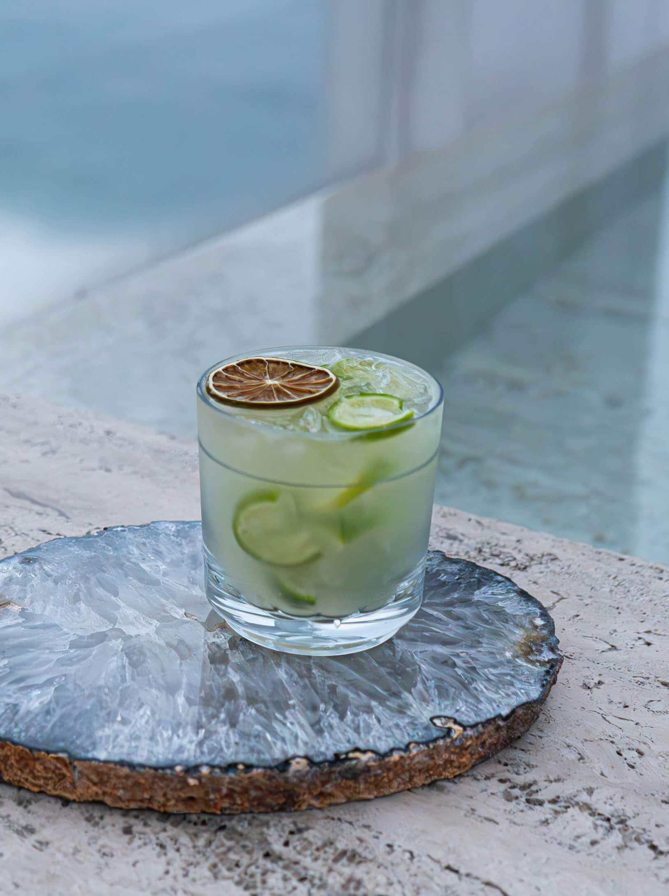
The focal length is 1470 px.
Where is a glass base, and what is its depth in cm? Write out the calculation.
Position in the image: (312, 626)
Opposite edges: (217, 612), (405, 623)
Span in the image = sqrt((405 - 217)**2 + (623 - 612)**2) = 188 px
True span ~ 6.7 cm
Depth = focal length * true span / span in the image = 1470 * 6.7 / 188 = 52.4 cm
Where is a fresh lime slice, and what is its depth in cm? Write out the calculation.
Position in the image: (274, 530)
Opposite edges: (240, 502), (314, 559)
Span in the image = sqrt((314 - 240)**2 + (559 - 502)**2) = 93 px
True span ~ 3.2 cm
Depth = focal length * true span / span in the image = 1470 * 3.2 / 93 = 50.6 cm
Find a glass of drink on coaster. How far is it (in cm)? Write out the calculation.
Position in the image: (316, 493)
Opposite edges: (313, 652), (318, 349)
Span in the image = sqrt((318 - 313)**2 + (652 - 349)**2) = 303 px
True span ~ 10.5 cm
Depth = focal length * true span / span in the image = 1470 * 10.5 / 303 = 50.9 cm
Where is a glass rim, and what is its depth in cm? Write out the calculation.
Position in the image: (299, 431)
Opposite edges: (196, 388), (442, 395)
Span in the image = sqrt((442 - 196)**2 + (395 - 388)**2) = 246 px
True span ~ 8.4 cm
Depth = focal length * true span / span in the image = 1470 * 8.4 / 246 = 50.2 cm
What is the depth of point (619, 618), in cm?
59.6
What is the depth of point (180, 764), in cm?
46.9
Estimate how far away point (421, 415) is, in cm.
50.1
